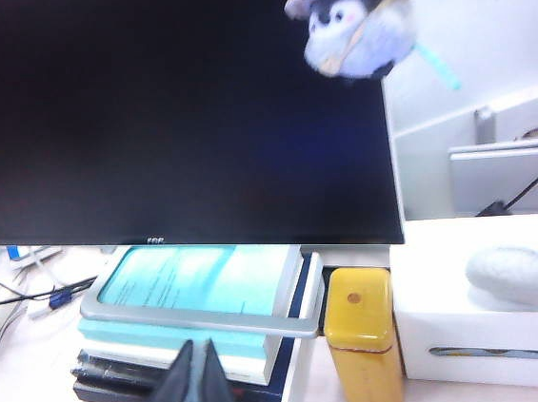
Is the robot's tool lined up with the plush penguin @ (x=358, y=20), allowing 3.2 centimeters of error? No.
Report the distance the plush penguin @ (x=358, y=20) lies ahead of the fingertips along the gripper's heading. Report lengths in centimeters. Approx. 17.5 centimeters.
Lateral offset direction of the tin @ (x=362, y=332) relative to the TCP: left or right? Right.
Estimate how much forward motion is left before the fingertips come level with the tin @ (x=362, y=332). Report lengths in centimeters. Approx. 20.0 centimeters.
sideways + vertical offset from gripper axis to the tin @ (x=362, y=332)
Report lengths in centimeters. Right: 11.5 centimeters / down: 23.9 centimeters.
